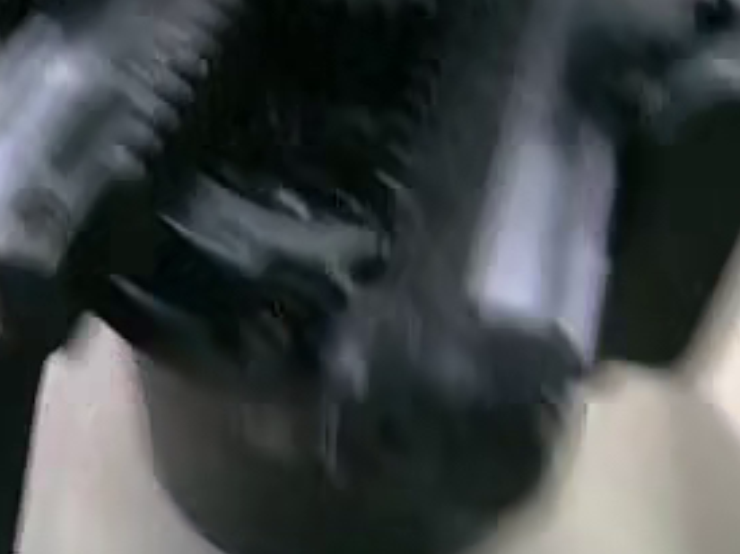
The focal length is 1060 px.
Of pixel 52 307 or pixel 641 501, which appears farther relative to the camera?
pixel 641 501

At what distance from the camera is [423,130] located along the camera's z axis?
0.076m

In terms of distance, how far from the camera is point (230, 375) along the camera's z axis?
0.247 feet

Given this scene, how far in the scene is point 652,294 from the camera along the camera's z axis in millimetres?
82

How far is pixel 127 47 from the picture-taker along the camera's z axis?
7.4cm

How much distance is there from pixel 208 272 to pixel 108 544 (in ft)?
0.166

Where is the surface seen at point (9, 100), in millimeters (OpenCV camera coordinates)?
(-25, -12, 72)

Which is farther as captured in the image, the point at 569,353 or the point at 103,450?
the point at 103,450

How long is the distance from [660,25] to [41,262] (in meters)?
0.042

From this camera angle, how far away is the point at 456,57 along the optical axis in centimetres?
7.9

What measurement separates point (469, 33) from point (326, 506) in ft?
0.136

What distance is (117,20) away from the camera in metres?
0.076

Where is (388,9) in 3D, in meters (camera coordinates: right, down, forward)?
(0.001, -0.021, 0.084)

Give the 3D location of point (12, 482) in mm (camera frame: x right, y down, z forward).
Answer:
(-30, 17, 87)

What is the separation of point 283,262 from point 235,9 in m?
0.021

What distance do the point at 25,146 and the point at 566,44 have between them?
0.036 m

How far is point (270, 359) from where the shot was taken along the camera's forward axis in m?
0.074

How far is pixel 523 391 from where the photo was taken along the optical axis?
6.1cm

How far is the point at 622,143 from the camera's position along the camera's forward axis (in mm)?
71

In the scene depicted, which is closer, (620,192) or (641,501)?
(620,192)

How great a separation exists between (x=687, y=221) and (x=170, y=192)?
0.118 ft
